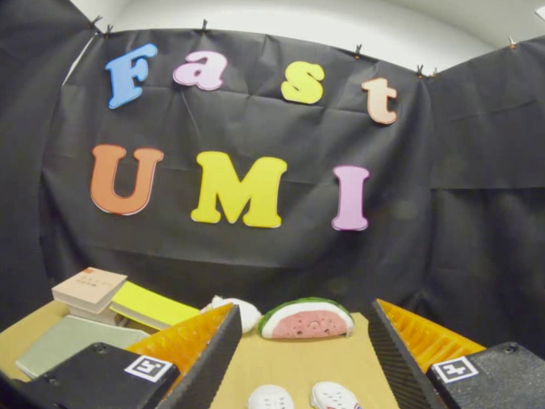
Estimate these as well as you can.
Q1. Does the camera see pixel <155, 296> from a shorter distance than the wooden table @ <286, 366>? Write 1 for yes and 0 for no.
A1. 0

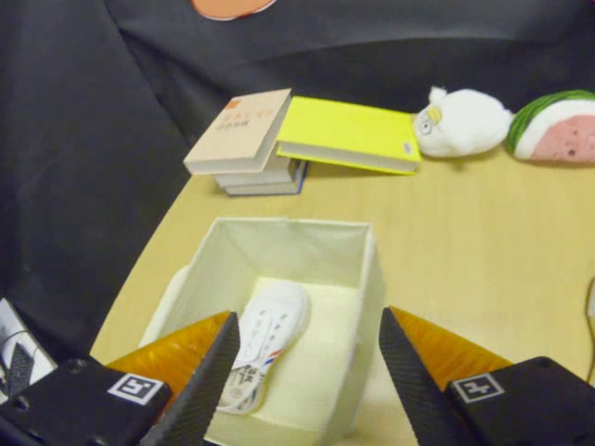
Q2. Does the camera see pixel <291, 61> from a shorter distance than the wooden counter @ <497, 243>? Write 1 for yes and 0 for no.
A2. 0

